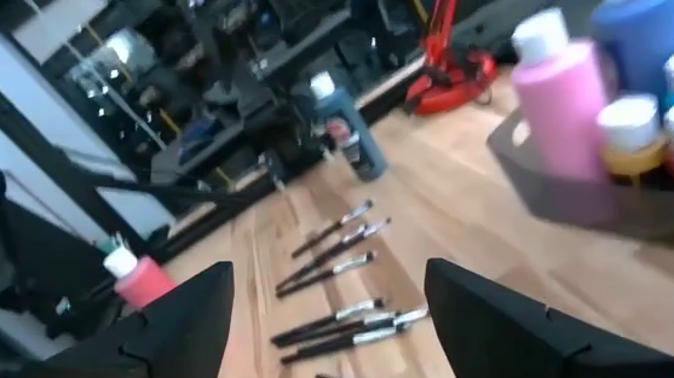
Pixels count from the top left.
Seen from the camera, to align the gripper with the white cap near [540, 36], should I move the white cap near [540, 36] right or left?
left
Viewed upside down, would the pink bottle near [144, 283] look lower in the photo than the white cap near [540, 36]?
no
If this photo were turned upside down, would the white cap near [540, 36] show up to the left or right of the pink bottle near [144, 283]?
left
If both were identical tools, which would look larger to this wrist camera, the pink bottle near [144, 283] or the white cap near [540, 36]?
the white cap
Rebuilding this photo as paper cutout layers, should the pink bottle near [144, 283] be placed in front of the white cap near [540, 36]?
no
